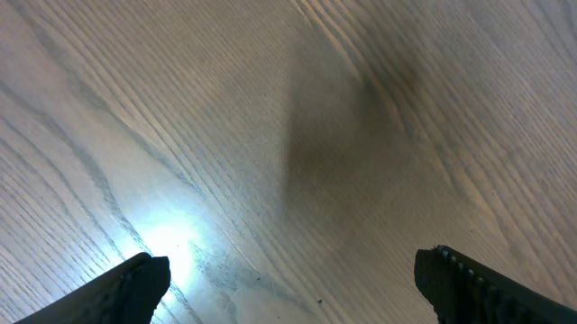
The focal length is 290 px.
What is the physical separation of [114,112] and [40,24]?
0.322ft

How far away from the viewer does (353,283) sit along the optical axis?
0.890 feet

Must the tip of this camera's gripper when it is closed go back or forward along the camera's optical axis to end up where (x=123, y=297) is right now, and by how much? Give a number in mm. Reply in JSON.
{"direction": "back", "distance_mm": 22}

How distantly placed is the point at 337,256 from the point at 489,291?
21.2 cm

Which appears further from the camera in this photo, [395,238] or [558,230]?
[558,230]

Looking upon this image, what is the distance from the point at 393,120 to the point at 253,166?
0.142 metres

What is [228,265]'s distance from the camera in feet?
0.850

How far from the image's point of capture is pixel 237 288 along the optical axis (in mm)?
259

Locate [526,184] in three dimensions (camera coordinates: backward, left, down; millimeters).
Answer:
(-297, -243, 23)

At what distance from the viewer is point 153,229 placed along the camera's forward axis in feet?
0.831

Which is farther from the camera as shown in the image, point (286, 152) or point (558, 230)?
point (558, 230)

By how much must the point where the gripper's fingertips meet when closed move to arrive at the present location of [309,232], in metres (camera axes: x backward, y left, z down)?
(-0.173, -0.018, 0.031)

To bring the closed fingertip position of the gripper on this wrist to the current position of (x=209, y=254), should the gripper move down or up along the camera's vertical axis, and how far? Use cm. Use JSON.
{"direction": "down", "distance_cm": 4.7}

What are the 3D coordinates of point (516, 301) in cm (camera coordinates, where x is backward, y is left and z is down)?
(-6.1, -4.8, 3.0)

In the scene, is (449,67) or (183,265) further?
(449,67)

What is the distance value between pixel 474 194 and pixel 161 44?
33.1 centimetres

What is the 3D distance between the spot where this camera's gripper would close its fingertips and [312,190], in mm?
177

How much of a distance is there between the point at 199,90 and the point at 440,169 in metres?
0.241

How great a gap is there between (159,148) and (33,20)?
153 mm

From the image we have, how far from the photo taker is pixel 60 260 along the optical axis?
24.4 cm

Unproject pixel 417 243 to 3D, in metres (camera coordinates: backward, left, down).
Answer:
(-0.280, -0.122, 0.078)

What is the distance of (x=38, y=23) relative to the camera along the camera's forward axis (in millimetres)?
250

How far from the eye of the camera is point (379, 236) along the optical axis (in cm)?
27.6

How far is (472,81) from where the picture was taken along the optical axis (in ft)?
0.972

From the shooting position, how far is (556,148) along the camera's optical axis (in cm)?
30.4
